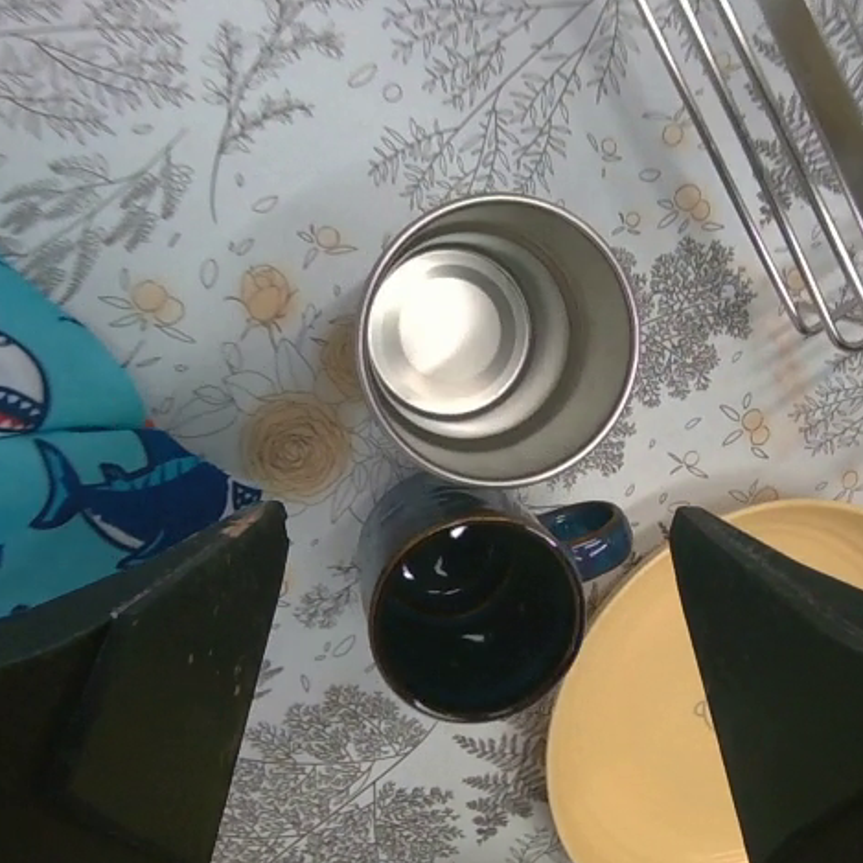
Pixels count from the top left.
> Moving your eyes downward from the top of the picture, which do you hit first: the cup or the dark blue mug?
the cup
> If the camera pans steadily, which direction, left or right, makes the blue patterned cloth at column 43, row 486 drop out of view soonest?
right
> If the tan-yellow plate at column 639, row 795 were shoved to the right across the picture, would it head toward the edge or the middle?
the edge
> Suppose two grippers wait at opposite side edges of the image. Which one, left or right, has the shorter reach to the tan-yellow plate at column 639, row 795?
right
